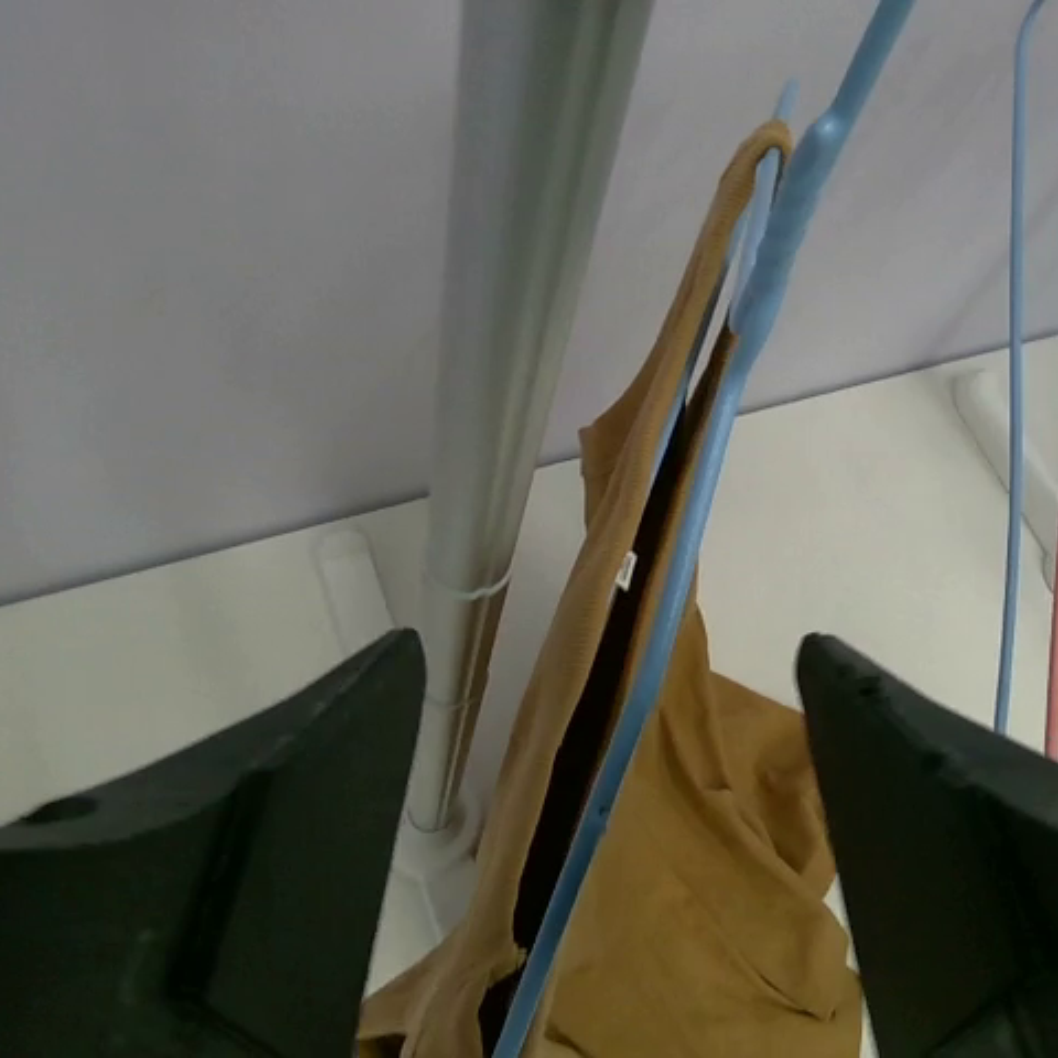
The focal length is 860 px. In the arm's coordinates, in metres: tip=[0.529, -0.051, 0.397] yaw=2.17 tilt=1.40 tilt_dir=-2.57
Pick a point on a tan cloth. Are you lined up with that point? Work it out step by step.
Tan cloth: pixel (704, 948)
Going straight down, the gripper lands at: (489, 914)
Gap right in the image ≈ 0.119 m
Gap up in the image ≈ -0.015 m
Image right, in the arm's axes = (cos(yaw), sin(yaw)) = (cos(2.17), sin(2.17)) = (-0.564, 0.826)
Image up, in the arm's axes = (-sin(yaw), cos(yaw)) = (-0.826, -0.564)
Move = gap right × image right + gap up × image up = 0.119 × (-0.564, 0.826) + (-0.015) × (-0.826, -0.564) = (-0.055, 0.107) m
Target = tip + move = (0.529, -0.051) + (-0.055, 0.107) = (0.474, 0.056) m
Length of the move = √((-0.055)² + 0.107²) = 0.120 m
Lined up (within 0.02 m)? 0.120 ≥ 0.02, so no
